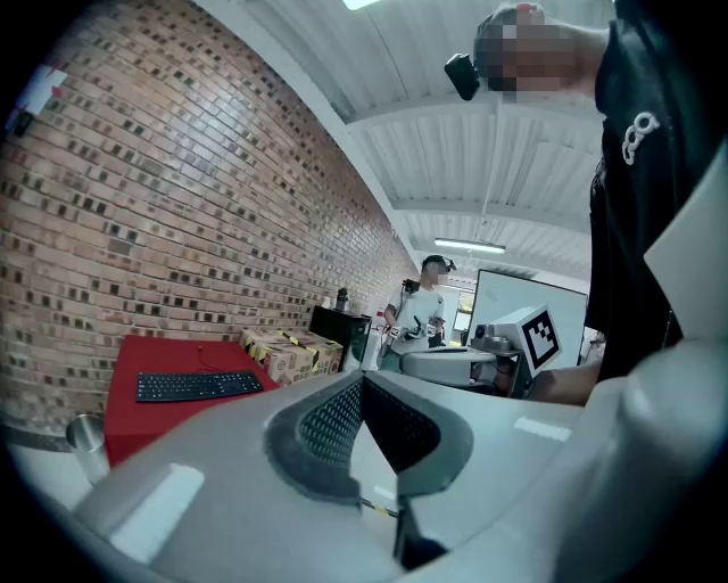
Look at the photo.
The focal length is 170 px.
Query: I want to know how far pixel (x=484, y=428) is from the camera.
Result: Maybe 43 mm.
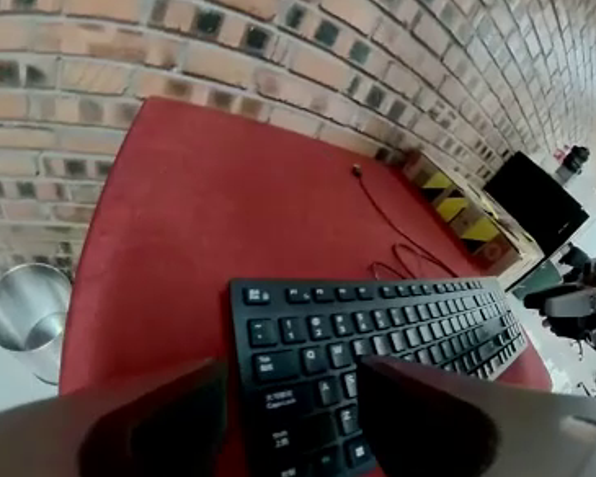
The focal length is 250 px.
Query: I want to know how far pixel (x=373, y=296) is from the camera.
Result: Maybe 198 mm.
